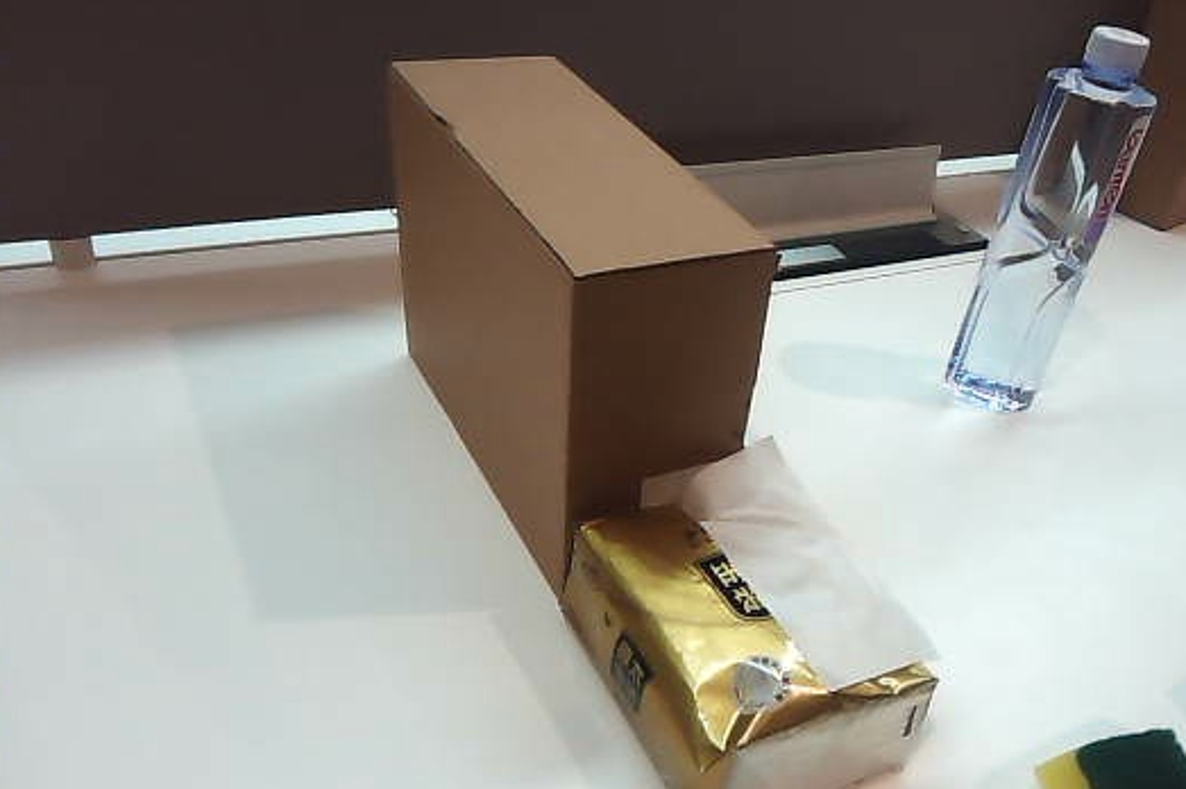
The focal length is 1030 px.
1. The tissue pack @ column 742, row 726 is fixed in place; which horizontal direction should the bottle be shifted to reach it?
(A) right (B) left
(B) left
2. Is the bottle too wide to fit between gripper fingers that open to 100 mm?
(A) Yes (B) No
(B) No
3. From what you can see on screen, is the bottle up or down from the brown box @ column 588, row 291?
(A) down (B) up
(B) up
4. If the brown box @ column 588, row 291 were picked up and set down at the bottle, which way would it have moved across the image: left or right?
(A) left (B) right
(B) right
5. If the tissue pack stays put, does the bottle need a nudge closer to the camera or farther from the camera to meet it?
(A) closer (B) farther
(A) closer
